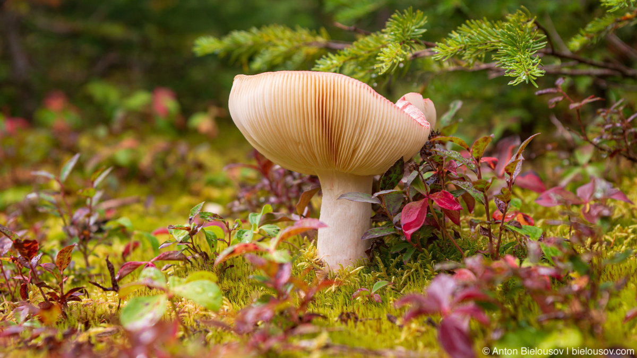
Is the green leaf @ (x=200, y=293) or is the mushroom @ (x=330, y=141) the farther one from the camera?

the mushroom

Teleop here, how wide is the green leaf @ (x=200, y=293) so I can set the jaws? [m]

approximately 0.012 m

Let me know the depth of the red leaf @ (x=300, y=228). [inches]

approximately 8.6 in

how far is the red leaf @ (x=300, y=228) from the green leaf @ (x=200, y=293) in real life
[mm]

approximately 54 mm

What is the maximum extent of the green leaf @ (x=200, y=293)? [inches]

approximately 1.0 in

